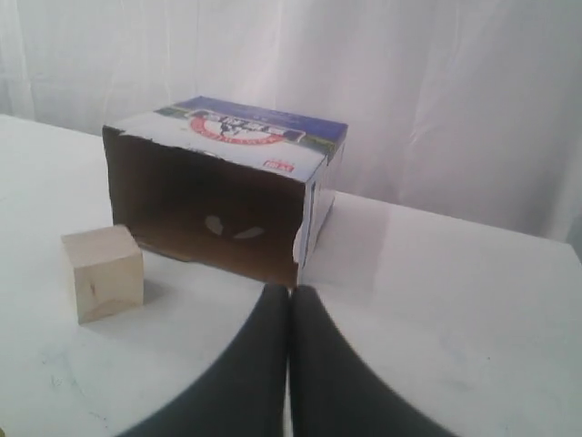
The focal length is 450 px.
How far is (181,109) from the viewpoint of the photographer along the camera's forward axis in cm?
59.5

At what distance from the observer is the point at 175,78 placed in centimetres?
82.7

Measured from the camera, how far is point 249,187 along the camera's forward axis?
70.4 cm

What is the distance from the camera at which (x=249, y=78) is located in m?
0.786

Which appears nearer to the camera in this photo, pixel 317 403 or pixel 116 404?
pixel 317 403

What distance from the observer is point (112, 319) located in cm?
43.0

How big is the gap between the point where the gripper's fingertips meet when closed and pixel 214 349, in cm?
31.7

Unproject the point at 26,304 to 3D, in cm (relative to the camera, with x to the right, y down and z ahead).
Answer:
(-25.1, 10.0, 43.3)

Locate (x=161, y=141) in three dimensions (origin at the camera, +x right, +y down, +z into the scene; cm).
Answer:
(-13.7, -6.2, 48.1)

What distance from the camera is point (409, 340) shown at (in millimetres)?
453

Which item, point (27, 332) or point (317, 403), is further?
point (27, 332)

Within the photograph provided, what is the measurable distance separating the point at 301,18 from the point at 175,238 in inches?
16.01

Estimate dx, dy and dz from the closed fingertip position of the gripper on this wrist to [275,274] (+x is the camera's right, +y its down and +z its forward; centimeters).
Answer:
(-1.5, 5.4, 39.4)

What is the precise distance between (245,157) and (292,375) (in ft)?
1.277

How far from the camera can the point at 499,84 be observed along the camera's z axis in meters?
0.687

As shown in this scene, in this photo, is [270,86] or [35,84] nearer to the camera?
[270,86]

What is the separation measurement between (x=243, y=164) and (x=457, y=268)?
318mm

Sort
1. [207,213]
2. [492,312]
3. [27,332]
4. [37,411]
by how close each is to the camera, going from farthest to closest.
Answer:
[207,213], [492,312], [27,332], [37,411]

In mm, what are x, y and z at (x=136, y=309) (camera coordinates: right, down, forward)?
(-150, 108, 443)

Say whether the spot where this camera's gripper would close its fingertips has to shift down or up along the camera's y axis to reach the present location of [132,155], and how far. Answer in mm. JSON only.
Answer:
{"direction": "up", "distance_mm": 84}

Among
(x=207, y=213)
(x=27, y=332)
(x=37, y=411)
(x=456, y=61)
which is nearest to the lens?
(x=37, y=411)

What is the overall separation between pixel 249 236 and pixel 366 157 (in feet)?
1.000

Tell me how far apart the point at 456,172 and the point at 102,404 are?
62.6cm

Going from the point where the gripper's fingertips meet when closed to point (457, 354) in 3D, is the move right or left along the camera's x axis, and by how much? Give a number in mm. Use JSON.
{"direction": "right", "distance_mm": 166}

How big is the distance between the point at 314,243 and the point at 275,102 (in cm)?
33.1

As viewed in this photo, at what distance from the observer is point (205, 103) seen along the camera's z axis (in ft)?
2.111

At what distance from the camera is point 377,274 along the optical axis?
1.793 ft
